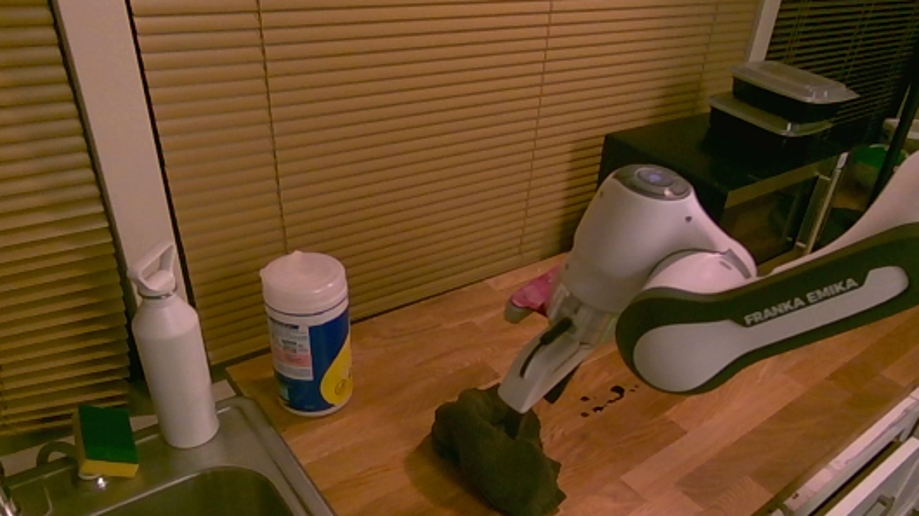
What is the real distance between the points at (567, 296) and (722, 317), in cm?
17.8
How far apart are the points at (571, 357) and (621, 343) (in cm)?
14.4
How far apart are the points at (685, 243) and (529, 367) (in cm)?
18.8
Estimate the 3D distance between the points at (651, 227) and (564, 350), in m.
0.157
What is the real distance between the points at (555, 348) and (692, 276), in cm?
16.1
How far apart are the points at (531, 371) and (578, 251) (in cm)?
12.5
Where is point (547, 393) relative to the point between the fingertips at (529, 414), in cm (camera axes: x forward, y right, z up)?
2.5, 2.3, 2.3
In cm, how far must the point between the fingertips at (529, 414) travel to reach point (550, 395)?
4.1
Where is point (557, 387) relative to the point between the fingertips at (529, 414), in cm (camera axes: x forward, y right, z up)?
0.8, 3.5, 3.3
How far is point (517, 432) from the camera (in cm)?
79.5
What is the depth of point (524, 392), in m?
0.690
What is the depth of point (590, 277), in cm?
65.6
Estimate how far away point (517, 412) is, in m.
0.773
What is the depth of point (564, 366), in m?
0.733
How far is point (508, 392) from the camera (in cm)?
70.1
